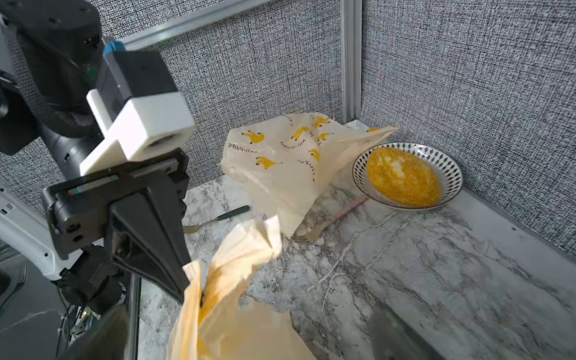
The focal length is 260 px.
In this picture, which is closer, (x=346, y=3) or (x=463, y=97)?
(x=463, y=97)

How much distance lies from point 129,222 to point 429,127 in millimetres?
706

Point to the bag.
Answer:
(249, 358)

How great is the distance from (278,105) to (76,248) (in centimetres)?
72.1

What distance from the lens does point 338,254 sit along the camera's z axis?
540 millimetres

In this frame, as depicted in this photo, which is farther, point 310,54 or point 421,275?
point 310,54

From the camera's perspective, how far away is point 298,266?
20.86 inches

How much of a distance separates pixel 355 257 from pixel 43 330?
0.658m

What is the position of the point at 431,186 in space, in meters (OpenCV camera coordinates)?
(0.274, 0.011, 0.557)

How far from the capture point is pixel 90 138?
18.1cm

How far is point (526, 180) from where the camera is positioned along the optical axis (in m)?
0.535

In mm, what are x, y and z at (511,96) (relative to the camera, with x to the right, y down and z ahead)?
(378, -135, 508)

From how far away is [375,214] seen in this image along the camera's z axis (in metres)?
0.598

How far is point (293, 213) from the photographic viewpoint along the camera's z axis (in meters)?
0.540

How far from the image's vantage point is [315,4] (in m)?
0.713

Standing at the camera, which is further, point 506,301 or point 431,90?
point 431,90

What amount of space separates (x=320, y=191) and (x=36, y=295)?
2.332 feet

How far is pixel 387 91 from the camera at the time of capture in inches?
30.60
